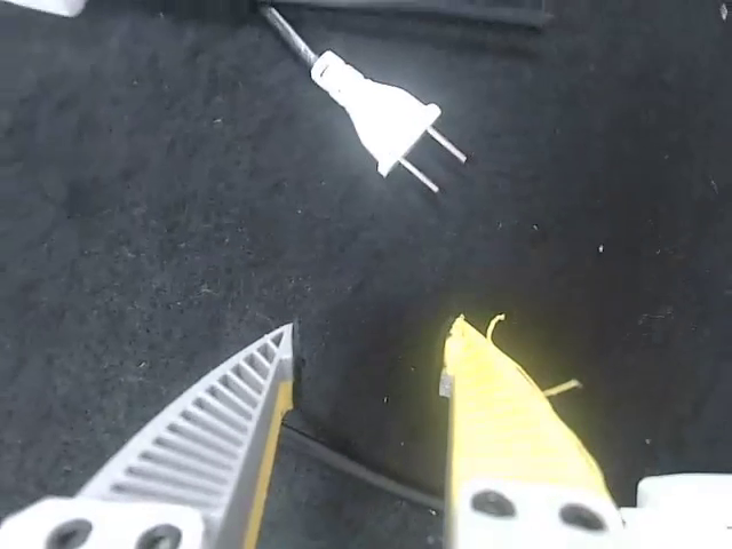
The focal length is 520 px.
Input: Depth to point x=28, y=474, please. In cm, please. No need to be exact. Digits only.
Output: 16
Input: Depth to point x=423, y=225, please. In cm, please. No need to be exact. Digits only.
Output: 17
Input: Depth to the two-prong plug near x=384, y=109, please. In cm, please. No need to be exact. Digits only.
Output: 17
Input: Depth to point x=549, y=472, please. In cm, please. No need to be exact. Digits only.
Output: 8
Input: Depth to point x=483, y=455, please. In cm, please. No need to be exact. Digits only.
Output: 9
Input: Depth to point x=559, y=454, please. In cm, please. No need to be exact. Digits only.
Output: 9
